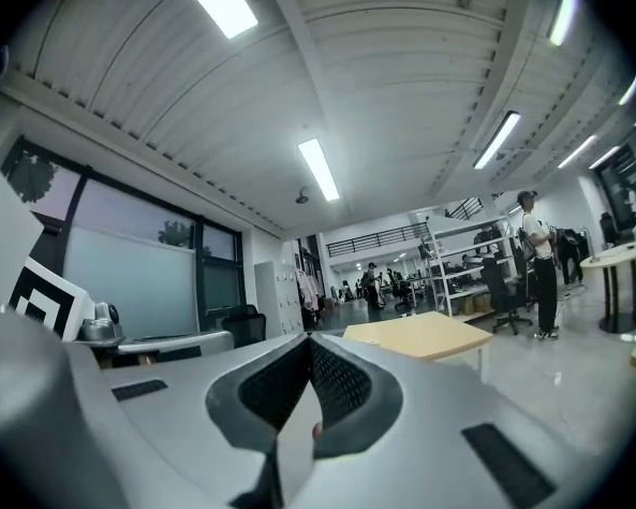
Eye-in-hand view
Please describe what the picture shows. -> The picture shows a wide-angle view of a bright indoor workspace with tables, office chairs, a white shelving rack and several people, seen past a gripper with dark textured fingers in the foreground.
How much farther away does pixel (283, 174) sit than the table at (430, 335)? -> Pixel (283, 174) sits 1.2 meters further back.
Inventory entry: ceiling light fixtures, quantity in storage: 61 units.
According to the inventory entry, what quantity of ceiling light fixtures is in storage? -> The inventory entry lists 61 units in storage.
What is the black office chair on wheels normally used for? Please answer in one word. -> Sitting
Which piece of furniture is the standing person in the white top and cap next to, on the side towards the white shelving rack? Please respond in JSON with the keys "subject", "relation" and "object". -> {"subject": "standing person", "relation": "next to", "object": "black office chair"}
